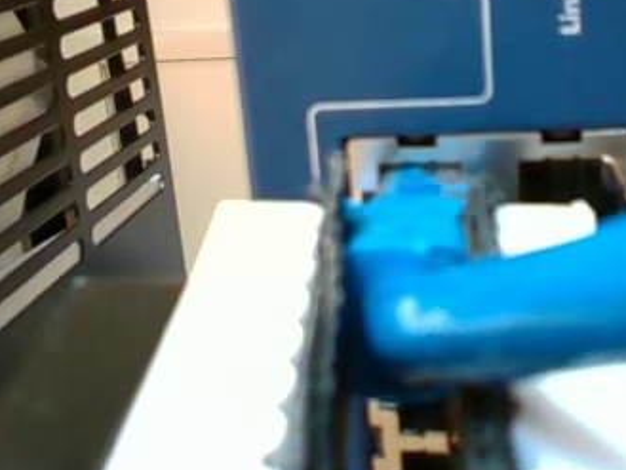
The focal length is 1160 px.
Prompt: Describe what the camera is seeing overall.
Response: A blurry blue cable and connector are seen close up, between white gripper-like parts with dark inner edges. Behind them is a dark blue panel with a pale line on it and metal-framed openings. On the left is a dark slotted panel, with a pale surface beyond it.

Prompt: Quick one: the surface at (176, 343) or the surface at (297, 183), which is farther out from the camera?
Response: surface at (297, 183)

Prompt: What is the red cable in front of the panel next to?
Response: The cable is blue, not red.

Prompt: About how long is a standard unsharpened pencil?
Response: A standard unsharpened pencil is about 19 centimetres long.

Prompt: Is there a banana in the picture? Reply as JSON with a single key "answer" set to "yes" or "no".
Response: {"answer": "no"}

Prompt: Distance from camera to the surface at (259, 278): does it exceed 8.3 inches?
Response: no

